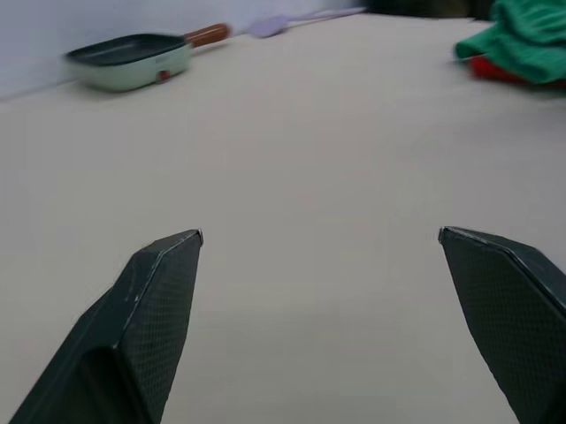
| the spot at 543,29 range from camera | 0.42 m |
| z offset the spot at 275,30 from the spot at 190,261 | 0.68 m |
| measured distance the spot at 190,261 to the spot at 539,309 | 0.08 m |
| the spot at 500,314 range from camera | 0.07 m |
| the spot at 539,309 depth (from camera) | 0.06 m |
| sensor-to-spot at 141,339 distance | 0.06 m |
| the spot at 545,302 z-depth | 0.06 m |
